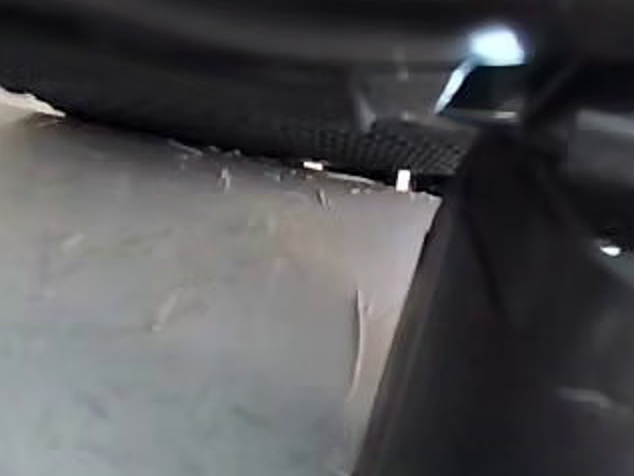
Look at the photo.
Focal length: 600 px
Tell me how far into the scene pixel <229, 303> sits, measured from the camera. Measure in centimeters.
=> 8.1
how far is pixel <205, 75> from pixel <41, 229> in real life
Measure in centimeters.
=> 3.2
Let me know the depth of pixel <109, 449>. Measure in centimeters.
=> 7.8
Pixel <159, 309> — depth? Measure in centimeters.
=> 7.9
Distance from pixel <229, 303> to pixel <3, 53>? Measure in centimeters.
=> 3.6
